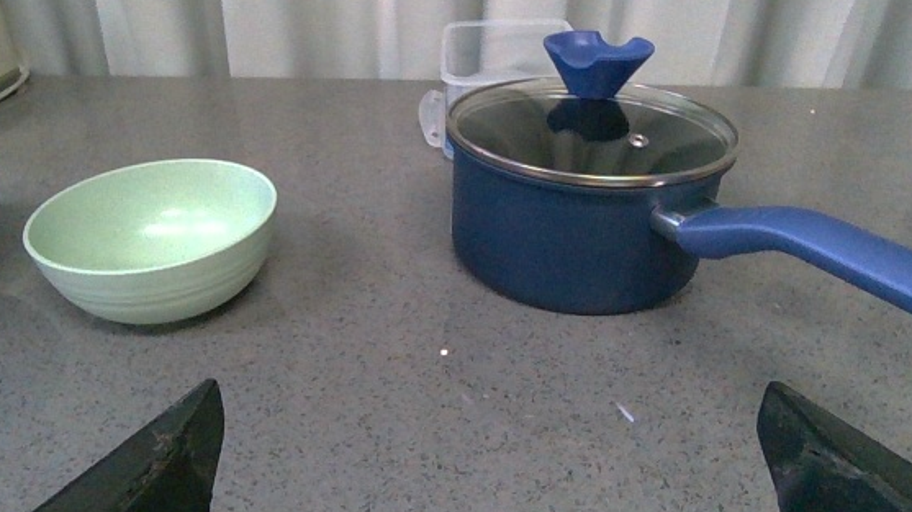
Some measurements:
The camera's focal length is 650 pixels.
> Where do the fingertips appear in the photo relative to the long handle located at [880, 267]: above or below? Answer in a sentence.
The fingertips appear below the long handle located at [880, 267] in the photo.
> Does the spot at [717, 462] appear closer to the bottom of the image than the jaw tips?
Yes.
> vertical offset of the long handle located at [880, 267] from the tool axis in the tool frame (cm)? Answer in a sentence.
You'd move 5.9 cm down.
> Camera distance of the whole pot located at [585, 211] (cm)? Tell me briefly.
Maybe 33.8 cm.
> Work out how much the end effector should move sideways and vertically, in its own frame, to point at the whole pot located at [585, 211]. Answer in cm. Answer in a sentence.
Aligning the claw with the whole pot located at [585, 211] in the gripper's own frame takes 7.4 cm right and 8.2 cm down.
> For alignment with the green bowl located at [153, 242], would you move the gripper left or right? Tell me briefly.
From what I can see, left.
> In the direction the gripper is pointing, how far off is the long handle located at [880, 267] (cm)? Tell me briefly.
Around 13.6 cm to go.
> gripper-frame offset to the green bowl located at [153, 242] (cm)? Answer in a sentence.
Go 18.7 cm left, 13.8 cm down and 29.5 cm forward.
